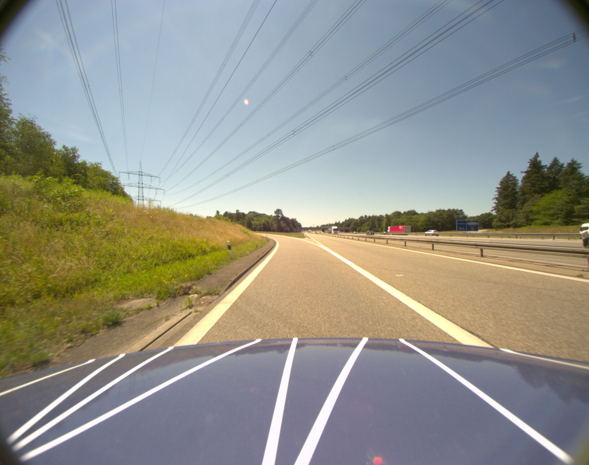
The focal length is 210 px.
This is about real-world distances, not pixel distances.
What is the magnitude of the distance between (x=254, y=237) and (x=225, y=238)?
609 inches

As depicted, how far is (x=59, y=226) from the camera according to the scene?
747cm

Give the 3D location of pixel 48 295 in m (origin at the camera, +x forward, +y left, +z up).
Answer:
(4.19, 5.01, -1.22)

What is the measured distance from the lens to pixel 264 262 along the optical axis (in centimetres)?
1146

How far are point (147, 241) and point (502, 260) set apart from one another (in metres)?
18.2

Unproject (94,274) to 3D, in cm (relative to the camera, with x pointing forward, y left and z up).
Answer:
(568, 552, -108)

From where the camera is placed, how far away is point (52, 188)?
8877 mm

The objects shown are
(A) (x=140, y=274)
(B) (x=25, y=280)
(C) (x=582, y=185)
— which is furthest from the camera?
(C) (x=582, y=185)

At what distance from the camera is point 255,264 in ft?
34.0

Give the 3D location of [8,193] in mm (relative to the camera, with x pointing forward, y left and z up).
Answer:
(6845, 9498, 1374)

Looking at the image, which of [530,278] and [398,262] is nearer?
[530,278]

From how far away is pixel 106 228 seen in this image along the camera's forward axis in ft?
28.3

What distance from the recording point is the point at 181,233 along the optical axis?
1445 centimetres

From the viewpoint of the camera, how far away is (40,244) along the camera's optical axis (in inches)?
243

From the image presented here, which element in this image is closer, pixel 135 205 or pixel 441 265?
pixel 441 265

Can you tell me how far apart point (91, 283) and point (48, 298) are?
36.4 inches

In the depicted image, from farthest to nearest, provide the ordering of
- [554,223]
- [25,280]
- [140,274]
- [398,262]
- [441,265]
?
[554,223]
[398,262]
[441,265]
[140,274]
[25,280]

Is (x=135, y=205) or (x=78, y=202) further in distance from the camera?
(x=135, y=205)

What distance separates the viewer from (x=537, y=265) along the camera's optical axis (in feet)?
31.4

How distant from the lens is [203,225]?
20903 mm

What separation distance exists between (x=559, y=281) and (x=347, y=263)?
23.0 feet

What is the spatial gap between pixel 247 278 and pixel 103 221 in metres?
7.12

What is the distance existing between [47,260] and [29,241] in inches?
27.1
